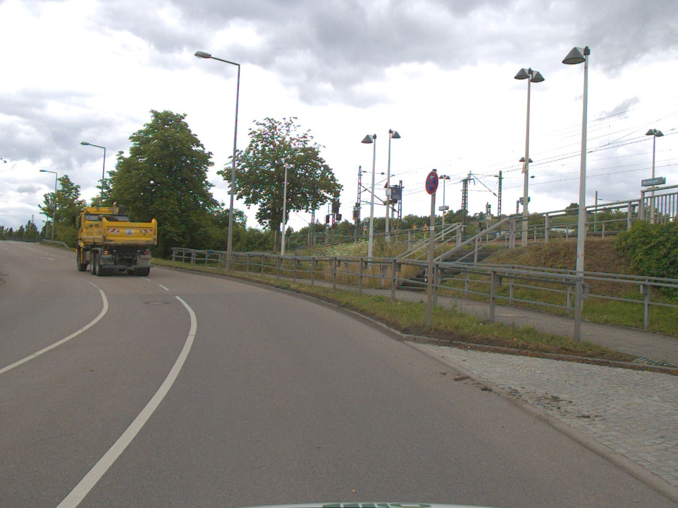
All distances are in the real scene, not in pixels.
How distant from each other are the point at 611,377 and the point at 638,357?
1163mm

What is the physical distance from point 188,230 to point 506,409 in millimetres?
49224

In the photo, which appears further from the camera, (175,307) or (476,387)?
(175,307)

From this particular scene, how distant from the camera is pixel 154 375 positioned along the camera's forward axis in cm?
862

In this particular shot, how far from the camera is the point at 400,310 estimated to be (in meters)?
14.9

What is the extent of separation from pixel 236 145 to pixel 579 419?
3006 centimetres

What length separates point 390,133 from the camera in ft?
115

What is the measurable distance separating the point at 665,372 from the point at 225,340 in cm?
702

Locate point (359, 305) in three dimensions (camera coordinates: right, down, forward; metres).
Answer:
(0.49, 1.17, 16.48)

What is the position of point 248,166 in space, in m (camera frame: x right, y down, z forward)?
(-5.67, -5.24, 42.67)

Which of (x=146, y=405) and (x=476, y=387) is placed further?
(x=476, y=387)

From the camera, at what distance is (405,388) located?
7.98m

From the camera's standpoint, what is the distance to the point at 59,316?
16.0 meters

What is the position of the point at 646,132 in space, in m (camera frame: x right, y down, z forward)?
(18.79, -7.09, 41.67)

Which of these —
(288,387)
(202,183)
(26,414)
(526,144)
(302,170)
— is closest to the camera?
(26,414)

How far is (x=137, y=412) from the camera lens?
6.76 m

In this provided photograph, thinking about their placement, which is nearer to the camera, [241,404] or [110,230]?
[241,404]

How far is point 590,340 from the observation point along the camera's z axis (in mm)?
10748

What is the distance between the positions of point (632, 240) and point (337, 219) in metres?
43.5

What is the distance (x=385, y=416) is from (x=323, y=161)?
36709mm

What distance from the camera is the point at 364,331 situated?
13396 millimetres

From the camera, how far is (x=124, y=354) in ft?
34.4

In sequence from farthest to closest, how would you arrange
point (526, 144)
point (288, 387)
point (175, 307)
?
1. point (526, 144)
2. point (175, 307)
3. point (288, 387)
